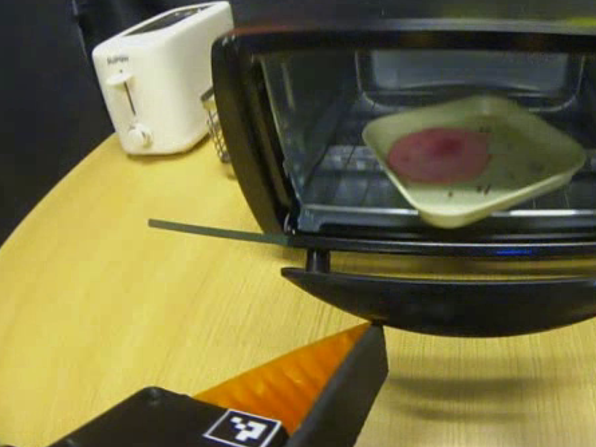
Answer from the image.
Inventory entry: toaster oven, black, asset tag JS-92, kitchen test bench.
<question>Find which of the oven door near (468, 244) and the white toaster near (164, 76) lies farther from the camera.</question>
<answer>That's the white toaster.</answer>
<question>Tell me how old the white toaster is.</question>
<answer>I can't tell the toaster's age from the photo.</answer>
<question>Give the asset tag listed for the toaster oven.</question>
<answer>JS-92</answer>
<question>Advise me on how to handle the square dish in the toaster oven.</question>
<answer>Grip it firmly by the rim and keep it level as you move it, so the pink item on it doesn't slide off.</answer>
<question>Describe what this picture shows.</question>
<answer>A gripper with an orange pad is in front of an open black toaster oven with a pale square dish holding a pink round item, on a wooden table with a white toaster behind.</answer>
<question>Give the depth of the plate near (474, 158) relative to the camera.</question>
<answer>Estimated at 26.9 cm.</answer>
